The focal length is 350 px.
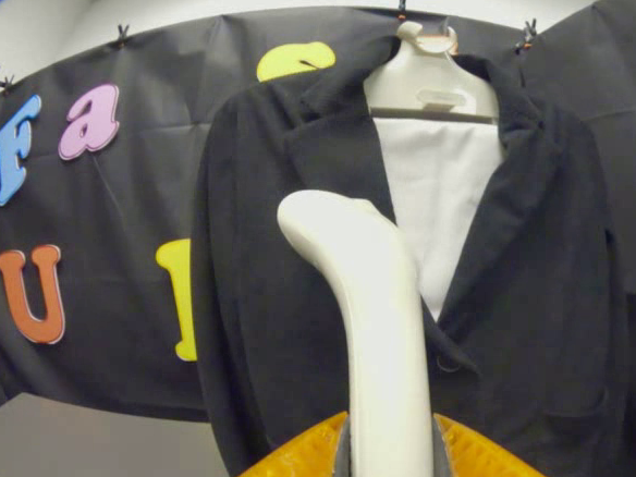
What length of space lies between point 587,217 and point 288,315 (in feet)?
0.92

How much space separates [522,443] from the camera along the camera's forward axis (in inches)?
8.57

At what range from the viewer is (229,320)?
26.6 centimetres

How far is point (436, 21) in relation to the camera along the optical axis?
751mm

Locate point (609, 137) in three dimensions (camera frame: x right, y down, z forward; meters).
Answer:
(0.526, -0.247, 0.467)

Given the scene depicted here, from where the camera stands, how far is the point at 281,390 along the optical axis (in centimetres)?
23.4

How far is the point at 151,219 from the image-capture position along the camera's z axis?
2.311 ft

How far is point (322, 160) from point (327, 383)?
181 mm

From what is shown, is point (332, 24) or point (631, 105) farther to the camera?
point (332, 24)

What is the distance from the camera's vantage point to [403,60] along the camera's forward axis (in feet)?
0.96

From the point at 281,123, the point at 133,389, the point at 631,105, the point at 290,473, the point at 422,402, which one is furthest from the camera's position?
the point at 133,389

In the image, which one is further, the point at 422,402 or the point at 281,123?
the point at 281,123

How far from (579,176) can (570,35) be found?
64.9 cm

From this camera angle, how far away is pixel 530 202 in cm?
24.1

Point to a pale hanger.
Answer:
[431, 85]

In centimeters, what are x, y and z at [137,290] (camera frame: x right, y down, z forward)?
(-41.1, 11.5, 70.2)

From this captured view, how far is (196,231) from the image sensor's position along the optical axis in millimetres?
288

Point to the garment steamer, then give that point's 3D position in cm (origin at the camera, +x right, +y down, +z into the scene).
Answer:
[383, 388], at (2.1, 5.8, 10.8)

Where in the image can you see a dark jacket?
(552, 314)

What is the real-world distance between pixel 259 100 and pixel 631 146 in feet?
2.00
